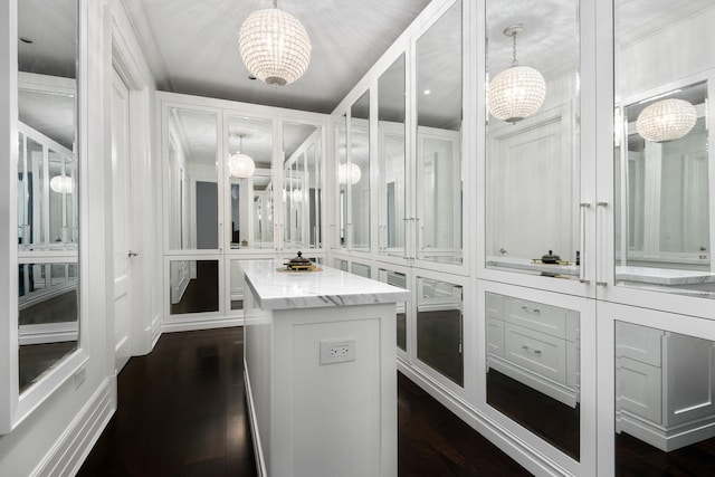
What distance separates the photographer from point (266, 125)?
15.0ft

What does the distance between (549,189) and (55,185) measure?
227 centimetres

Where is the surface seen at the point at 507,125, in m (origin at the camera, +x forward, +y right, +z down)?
(1.91, 0.82, -0.61)

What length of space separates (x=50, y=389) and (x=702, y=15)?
2.77 metres

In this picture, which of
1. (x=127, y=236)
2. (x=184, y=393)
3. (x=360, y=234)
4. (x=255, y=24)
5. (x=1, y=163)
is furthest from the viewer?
(x=360, y=234)

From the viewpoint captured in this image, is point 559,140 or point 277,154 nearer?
point 559,140

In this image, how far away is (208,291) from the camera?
14.3 feet

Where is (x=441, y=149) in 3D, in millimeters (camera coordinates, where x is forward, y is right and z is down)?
(2486, 598, -634)

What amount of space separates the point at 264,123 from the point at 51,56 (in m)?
3.10

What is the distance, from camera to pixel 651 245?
1.26 metres

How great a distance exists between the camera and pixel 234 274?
443 centimetres

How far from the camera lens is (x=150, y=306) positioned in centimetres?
364

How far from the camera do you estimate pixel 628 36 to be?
131cm

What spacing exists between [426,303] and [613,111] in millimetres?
1744

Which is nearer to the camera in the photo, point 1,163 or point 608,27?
point 1,163

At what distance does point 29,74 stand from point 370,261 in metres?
2.77

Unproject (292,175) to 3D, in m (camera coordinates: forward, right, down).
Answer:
(4.70, -0.88, -0.84)

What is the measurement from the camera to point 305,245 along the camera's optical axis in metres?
4.76

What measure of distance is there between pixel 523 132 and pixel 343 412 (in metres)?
1.61

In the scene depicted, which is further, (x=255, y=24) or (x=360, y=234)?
(x=360, y=234)

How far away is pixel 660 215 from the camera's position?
1.23 m

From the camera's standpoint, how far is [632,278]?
4.31 ft

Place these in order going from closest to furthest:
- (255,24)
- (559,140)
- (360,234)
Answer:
(559,140) < (255,24) < (360,234)
